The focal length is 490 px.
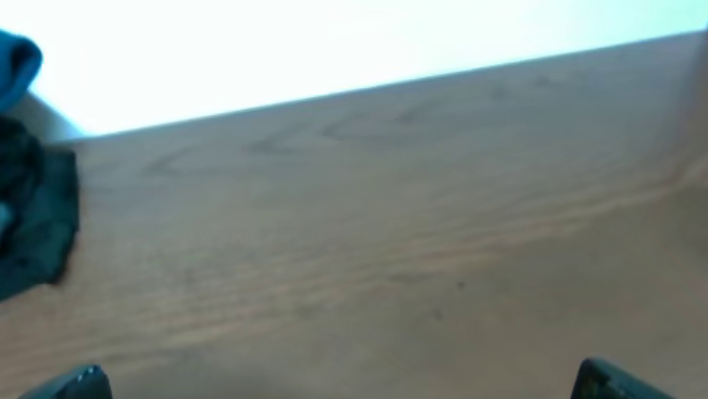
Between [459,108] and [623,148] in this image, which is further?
[459,108]

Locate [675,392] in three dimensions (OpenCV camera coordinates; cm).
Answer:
(20.2, 12.1, 30.7)

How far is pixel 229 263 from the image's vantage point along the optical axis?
388mm

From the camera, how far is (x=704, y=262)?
1.343 feet

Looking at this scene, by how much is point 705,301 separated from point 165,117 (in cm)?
56.6

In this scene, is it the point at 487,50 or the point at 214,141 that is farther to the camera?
the point at 487,50

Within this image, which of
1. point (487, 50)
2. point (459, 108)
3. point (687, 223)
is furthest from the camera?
point (487, 50)

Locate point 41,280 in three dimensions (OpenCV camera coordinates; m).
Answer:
(-0.239, 0.062, 0.356)

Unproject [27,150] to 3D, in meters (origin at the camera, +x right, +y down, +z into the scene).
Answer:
(-0.292, -0.044, 0.420)

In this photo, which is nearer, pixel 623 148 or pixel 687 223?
pixel 687 223

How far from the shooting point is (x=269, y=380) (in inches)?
11.94

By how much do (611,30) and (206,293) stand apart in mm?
794

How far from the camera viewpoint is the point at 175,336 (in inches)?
12.90

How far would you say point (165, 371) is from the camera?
30.5 cm

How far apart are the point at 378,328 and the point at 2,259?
0.908 ft

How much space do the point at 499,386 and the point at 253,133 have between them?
1.278ft

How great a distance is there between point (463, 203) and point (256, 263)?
0.672 ft

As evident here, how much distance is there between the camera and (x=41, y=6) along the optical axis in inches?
18.48

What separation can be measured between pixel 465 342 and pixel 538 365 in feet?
0.158

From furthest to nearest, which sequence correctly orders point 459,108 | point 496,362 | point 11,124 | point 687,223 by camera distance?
point 459,108 > point 687,223 > point 11,124 > point 496,362

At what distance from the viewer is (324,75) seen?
0.645 metres

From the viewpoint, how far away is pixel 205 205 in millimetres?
453

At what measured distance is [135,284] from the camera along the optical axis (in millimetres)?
366
